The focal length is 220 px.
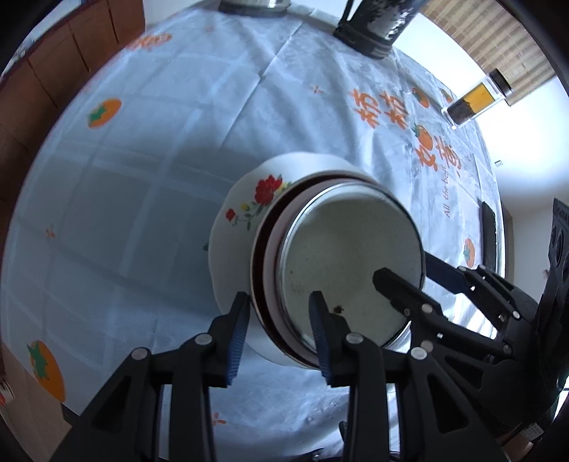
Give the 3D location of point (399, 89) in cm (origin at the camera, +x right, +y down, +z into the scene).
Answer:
(24.5, -31.1, 30.6)

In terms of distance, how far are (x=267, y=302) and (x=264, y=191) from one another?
3.74 inches

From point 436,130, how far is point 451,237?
229 millimetres

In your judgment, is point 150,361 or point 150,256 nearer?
point 150,361

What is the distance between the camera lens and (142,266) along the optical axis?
0.170 metres

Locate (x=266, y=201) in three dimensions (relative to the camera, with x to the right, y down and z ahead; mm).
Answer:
(-9, -33, 171)

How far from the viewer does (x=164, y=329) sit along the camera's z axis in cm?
16.6

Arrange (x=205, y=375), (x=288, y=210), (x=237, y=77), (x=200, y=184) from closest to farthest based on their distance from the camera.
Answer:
1. (x=205, y=375)
2. (x=288, y=210)
3. (x=200, y=184)
4. (x=237, y=77)

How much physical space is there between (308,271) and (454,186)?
1.153 feet

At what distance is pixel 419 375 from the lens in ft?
0.174

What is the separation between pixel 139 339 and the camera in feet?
0.518

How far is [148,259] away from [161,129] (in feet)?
0.470

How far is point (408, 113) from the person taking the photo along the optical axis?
292mm

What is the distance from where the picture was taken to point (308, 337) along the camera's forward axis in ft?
0.356

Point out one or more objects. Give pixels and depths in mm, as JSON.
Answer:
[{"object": "red-rimmed dish", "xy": [265, 263], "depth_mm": 104}, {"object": "white flowered bowl", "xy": [245, 213], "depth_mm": 161}, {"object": "metal-rimmed enamel bowl", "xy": [349, 256], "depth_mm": 160}]

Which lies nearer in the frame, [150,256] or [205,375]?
[205,375]

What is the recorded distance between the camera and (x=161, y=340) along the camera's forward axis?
0.535 ft

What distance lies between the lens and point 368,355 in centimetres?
6.6
